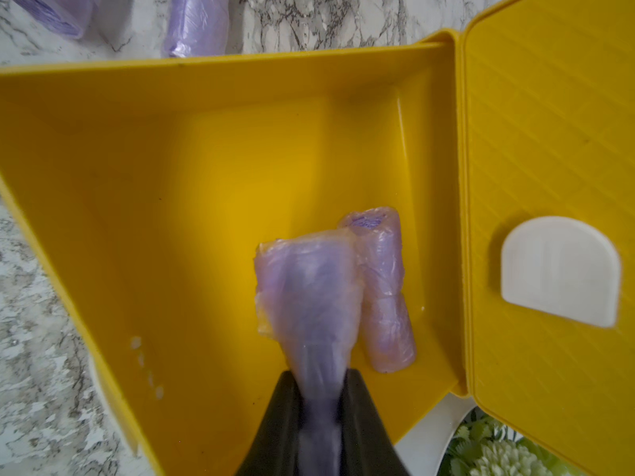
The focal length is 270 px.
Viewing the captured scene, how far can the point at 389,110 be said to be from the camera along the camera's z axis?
0.181 metres

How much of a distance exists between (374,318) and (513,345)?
6.8 centimetres

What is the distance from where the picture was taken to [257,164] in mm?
145

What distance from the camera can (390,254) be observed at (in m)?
0.152

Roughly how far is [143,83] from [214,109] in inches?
1.90

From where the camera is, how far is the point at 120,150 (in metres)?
0.110

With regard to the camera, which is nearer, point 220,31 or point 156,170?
point 156,170

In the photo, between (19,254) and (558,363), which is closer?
(558,363)

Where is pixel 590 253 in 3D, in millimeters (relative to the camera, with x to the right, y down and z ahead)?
(93, 5, 93)

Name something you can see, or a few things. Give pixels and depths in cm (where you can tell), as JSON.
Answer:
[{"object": "open drawer", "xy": [136, 164], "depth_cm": 11.4}, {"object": "lilac roll", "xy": [308, 288]}]

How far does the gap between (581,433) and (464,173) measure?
0.115 metres

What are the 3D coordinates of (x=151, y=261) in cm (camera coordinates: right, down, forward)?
(-7.6, 1.0, 12.1)

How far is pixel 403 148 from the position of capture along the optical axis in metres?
0.189

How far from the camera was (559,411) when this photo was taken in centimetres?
12.0

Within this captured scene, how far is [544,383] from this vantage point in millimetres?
121

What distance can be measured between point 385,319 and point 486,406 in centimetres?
6.7

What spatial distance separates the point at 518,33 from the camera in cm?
9.5
